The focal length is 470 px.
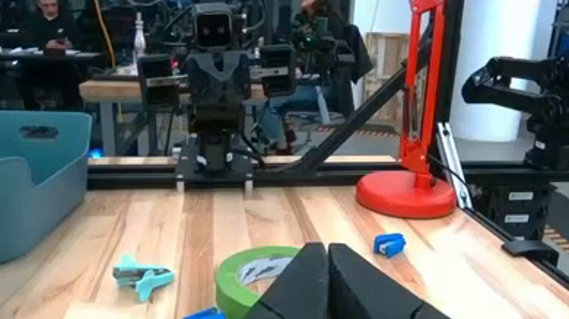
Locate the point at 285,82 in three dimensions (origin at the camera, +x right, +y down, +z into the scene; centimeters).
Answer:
(0.1, -9.7, 60.4)

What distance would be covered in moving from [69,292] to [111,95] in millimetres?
1572

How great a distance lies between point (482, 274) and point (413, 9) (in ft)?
1.188

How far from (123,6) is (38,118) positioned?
74.87 inches

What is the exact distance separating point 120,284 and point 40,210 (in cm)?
13.7

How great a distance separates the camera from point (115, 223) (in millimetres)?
604

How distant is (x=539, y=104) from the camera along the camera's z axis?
83.2 centimetres

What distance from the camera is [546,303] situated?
0.450 meters

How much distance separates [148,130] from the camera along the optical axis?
287.6 centimetres

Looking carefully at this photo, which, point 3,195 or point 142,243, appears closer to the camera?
point 3,195

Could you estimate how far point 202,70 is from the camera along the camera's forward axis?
54.4 cm

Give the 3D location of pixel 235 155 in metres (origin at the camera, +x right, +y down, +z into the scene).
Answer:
(-0.081, -0.006, 0.784)

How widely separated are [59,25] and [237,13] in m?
3.686

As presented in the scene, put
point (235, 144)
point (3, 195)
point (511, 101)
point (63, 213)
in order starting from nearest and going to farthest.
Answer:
point (3, 195)
point (63, 213)
point (235, 144)
point (511, 101)

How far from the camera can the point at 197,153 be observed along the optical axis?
2.712 ft

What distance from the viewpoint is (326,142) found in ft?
2.513

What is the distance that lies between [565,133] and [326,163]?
0.413m

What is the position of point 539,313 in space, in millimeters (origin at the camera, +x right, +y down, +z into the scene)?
(238, 145, 433)

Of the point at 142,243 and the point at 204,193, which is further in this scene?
the point at 204,193

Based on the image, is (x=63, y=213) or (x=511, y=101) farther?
(x=511, y=101)

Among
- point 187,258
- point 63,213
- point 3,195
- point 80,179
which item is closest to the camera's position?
point 3,195

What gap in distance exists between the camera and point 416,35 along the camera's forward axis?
0.661m

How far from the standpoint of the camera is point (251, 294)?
1.344ft
